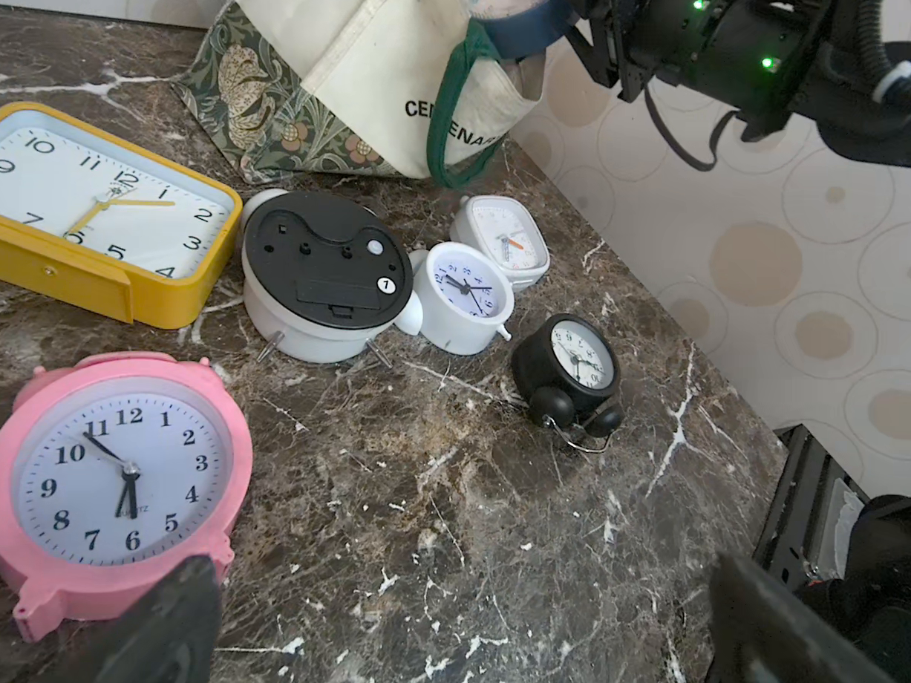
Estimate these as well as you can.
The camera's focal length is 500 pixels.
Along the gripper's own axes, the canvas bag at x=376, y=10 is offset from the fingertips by 6.8 centimetres left, 10.1 centimetres up and 37.0 centimetres forward.
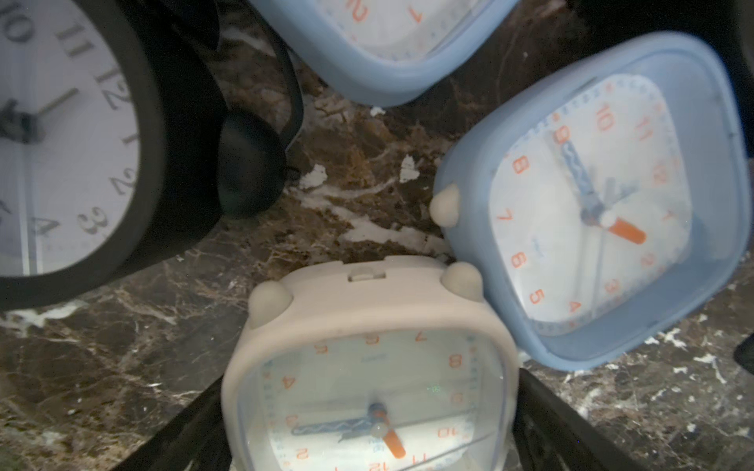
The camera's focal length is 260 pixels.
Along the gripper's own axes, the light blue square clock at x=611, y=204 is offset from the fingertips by 8.4 centimetres right, 5.5 centimetres up and 2.5 centimetres forward.
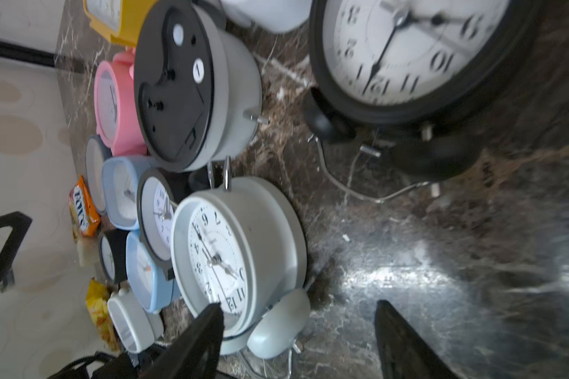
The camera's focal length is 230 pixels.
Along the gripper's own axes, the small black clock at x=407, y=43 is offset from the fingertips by 3.9 centimetres right, 9.4 centimetres up and 3.3 centimetres forward.
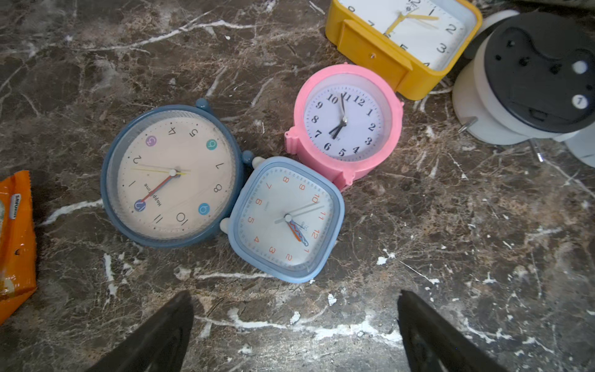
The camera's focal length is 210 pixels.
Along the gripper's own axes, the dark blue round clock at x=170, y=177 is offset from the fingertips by 11.5 centimetres left, 0.8 centimetres up and 11.2 centimetres forward.
